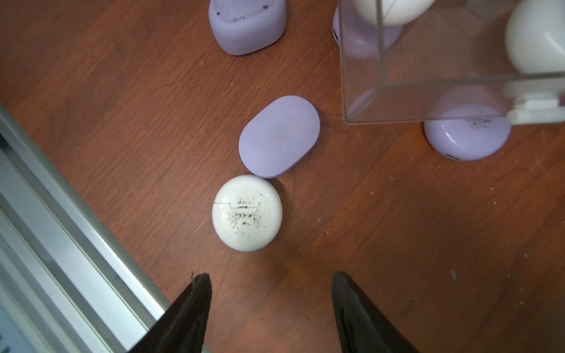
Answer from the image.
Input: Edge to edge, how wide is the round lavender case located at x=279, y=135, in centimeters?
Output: ~4.0 centimeters.
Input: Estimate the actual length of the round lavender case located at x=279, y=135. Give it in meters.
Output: ~0.058 meters.
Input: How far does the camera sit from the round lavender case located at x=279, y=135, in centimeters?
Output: ~13.1 centimeters.
